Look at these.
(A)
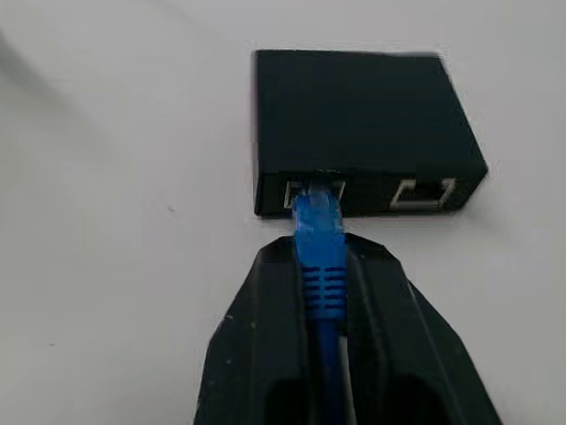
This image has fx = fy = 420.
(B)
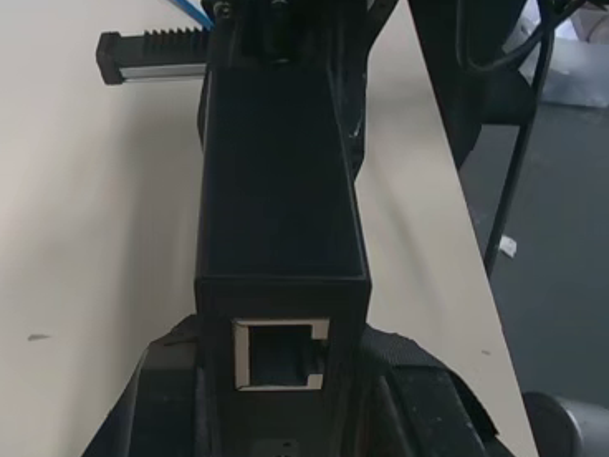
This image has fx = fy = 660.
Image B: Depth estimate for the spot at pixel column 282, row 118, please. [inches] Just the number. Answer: 3.9
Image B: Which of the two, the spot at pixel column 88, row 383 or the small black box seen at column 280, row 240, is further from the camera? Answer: spot at pixel column 88, row 383
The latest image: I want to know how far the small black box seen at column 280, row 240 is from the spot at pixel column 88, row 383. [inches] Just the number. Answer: 5.2
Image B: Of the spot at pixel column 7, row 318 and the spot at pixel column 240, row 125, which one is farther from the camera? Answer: spot at pixel column 7, row 318
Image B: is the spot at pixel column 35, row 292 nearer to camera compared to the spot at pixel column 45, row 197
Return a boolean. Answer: True
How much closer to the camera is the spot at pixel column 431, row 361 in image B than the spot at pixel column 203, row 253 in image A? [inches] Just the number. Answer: 0.9
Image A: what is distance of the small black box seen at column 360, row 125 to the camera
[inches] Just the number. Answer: 4.3
